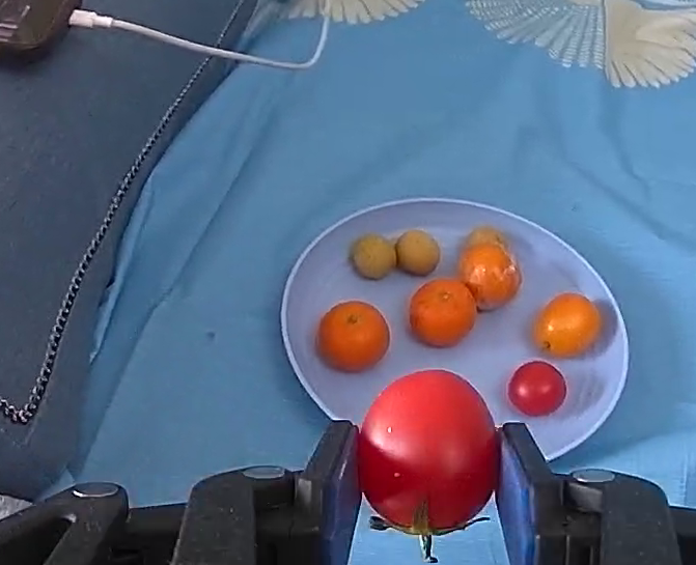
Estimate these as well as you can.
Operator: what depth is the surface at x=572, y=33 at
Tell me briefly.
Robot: The surface at x=572, y=33 sits about 0.647m away.
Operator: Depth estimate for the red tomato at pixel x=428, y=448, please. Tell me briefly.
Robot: About 0.131m from the camera.
